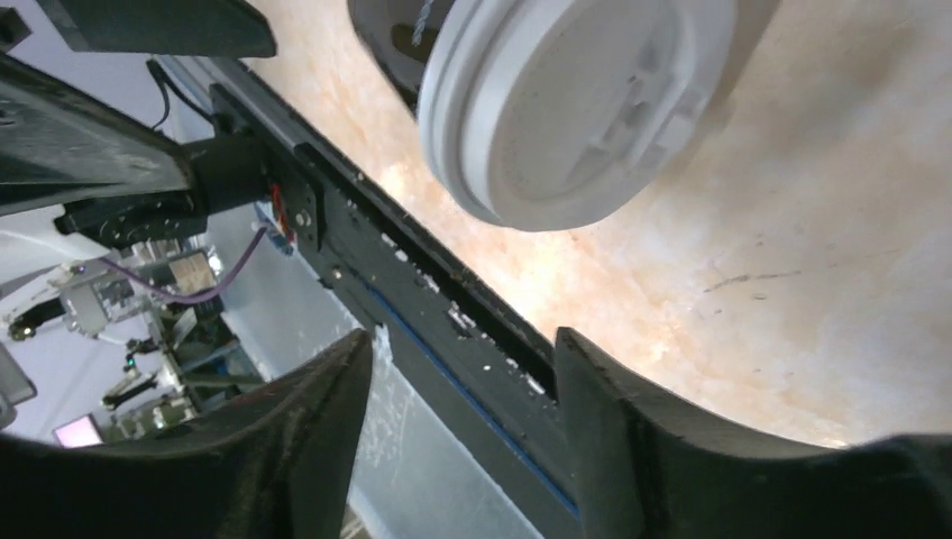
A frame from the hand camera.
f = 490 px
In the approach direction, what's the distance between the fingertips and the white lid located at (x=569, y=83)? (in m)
Along the gripper's pointing direction, the white lid located at (x=569, y=83) lies ahead of the fingertips by 0.024 m.
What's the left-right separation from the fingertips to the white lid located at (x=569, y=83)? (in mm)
The lateral offset of the white lid located at (x=569, y=83) from the gripper fingertips is 25 mm to the right.
